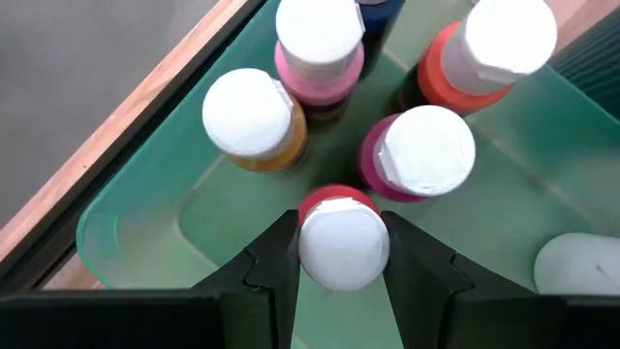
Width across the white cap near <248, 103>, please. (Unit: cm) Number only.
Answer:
2.7
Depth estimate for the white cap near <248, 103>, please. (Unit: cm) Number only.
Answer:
9.3
